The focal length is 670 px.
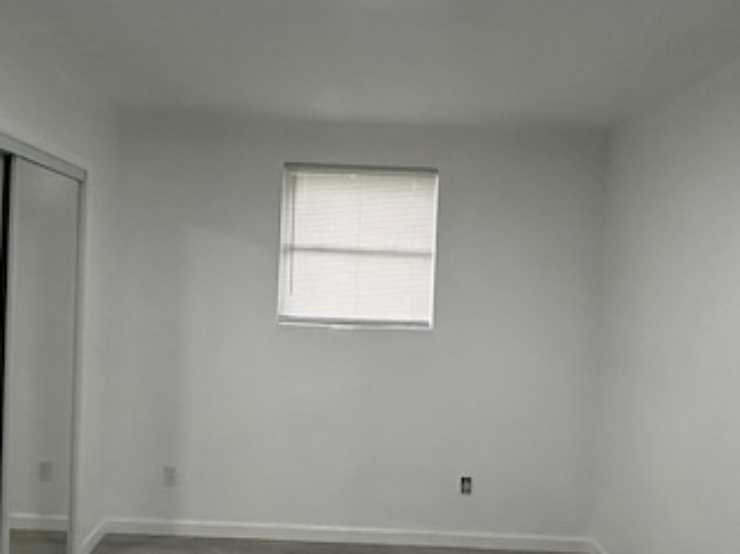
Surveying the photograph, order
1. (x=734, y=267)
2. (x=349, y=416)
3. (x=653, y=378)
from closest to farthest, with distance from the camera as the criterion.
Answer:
(x=734, y=267) → (x=653, y=378) → (x=349, y=416)

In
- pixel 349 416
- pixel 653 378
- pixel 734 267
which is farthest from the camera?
pixel 349 416

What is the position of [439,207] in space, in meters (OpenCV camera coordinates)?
(0.42, -0.42, 4.17)

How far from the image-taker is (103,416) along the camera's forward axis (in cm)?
387

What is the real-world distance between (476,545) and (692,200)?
2374 millimetres

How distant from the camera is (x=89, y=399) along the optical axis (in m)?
3.65

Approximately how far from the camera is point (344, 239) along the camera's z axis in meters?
4.18

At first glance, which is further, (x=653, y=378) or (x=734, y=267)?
(x=653, y=378)

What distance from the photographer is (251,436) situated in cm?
406

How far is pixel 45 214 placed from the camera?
3100 mm

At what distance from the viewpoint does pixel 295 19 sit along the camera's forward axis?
2501 mm

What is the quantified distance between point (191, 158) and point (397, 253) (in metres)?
1.39

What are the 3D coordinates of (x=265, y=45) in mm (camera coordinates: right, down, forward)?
(-434, -951, 2786)

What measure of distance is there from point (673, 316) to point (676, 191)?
600mm

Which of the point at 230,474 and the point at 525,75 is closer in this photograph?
the point at 525,75

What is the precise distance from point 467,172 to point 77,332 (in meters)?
2.44

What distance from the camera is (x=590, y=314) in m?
4.20

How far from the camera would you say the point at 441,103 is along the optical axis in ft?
11.8

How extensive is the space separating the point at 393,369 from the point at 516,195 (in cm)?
131

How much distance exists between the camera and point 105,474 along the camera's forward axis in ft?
13.0

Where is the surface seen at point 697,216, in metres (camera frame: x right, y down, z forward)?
(1.46, -0.26, 3.09)

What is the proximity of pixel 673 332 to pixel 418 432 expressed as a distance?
1.59 meters

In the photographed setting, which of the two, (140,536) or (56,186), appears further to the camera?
(140,536)
